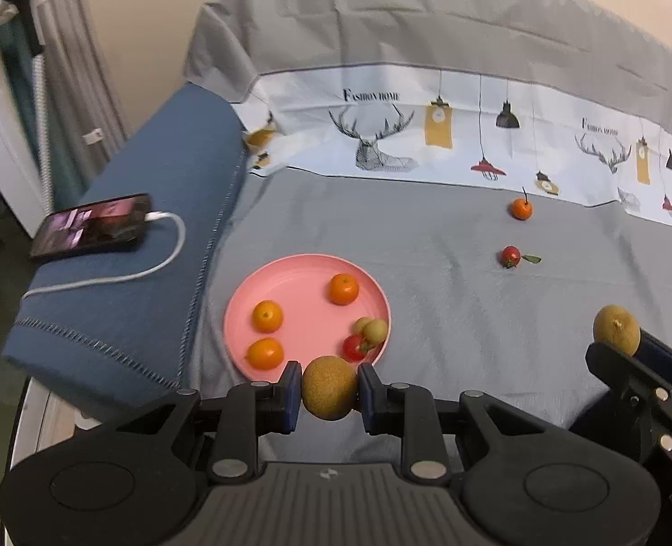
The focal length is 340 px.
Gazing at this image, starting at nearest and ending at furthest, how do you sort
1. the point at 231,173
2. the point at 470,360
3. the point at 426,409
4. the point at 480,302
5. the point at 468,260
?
the point at 426,409 → the point at 470,360 → the point at 480,302 → the point at 468,260 → the point at 231,173

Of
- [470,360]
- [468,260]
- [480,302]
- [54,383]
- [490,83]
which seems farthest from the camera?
[490,83]

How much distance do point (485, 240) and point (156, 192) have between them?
1.622 feet

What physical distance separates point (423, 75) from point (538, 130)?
0.987 ft

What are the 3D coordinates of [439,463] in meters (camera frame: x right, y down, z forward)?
(0.021, 0.039, 0.059)

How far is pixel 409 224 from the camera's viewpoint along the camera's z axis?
1.774ft

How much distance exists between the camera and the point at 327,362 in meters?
0.13

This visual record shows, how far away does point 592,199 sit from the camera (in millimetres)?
574

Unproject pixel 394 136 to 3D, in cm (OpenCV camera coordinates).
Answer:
(12.6, -29.7, 68.7)

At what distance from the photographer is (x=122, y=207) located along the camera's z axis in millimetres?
321

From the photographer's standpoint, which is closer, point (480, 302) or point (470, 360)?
point (470, 360)

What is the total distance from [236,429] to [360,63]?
2.405 feet

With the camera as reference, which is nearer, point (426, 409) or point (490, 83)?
point (426, 409)

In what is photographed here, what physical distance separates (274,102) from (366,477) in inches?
29.12

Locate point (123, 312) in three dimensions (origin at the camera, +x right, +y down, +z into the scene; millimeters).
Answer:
(-203, 35, 276)

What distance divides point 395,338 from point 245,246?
0.25m

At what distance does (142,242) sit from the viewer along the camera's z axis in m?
0.32

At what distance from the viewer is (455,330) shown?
413 millimetres

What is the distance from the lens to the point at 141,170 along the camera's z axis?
39.8cm

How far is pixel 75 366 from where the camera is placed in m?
0.22

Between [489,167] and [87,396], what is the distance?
765 mm

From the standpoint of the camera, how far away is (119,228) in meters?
0.30

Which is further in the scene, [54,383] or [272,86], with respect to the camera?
[272,86]
